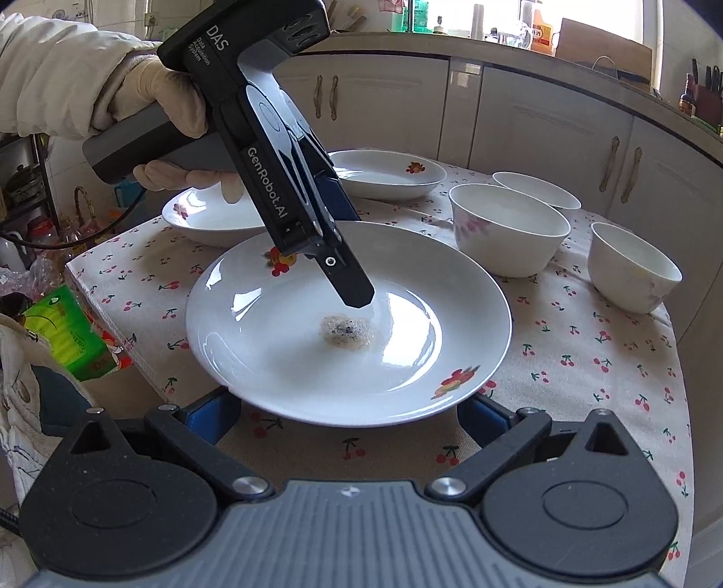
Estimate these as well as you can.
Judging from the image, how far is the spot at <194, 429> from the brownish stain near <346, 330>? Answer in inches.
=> 4.0 in
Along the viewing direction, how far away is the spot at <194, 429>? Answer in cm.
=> 9.2 cm
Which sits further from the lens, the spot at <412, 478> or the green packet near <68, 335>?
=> the green packet near <68, 335>
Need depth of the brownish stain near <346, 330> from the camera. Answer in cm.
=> 18.0 cm
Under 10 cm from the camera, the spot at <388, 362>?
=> no
